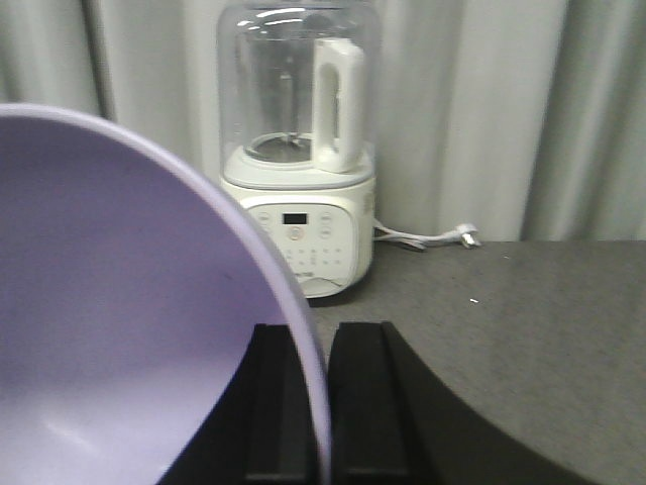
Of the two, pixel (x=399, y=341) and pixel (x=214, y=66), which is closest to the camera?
Pixel (x=399, y=341).
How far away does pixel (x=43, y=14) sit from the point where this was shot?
66.7 centimetres.
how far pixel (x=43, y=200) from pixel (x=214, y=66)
60.5 centimetres.
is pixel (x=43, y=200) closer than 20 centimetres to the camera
Yep.
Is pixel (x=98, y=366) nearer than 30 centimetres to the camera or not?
Yep.
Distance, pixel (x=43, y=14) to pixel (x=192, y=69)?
19.6 centimetres.
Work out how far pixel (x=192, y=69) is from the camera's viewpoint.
72.2 centimetres.
